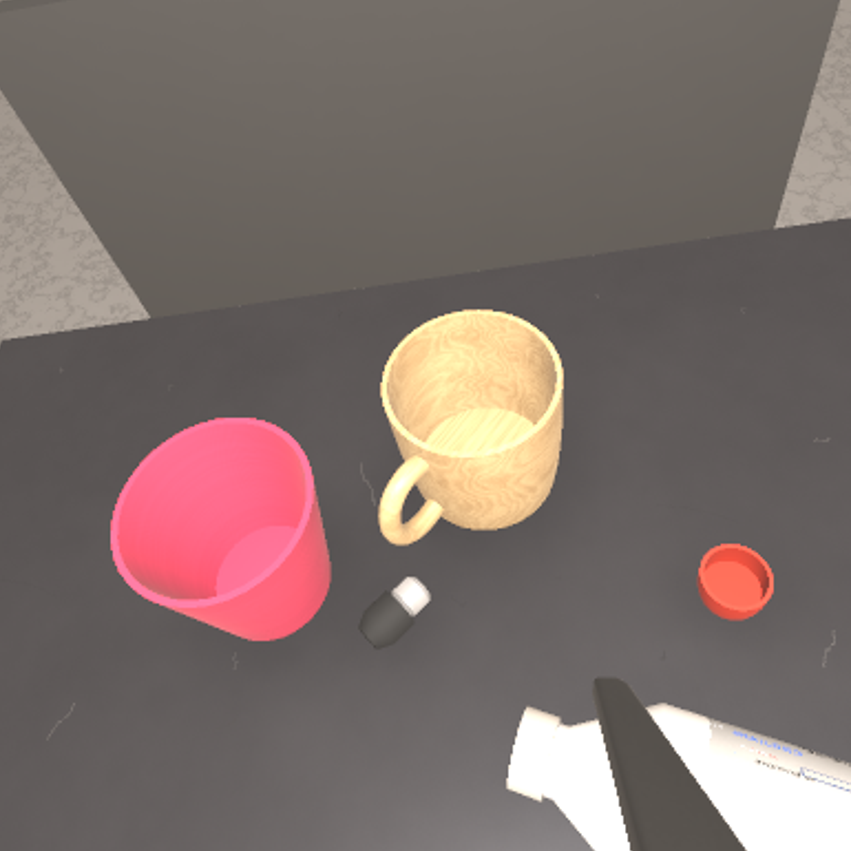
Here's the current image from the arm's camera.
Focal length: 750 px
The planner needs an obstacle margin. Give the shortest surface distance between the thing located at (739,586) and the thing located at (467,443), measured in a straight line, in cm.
7.7

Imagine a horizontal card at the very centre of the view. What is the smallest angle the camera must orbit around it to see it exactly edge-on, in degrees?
56

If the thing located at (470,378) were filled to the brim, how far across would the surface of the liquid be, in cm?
7.7

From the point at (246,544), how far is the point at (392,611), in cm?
9.4

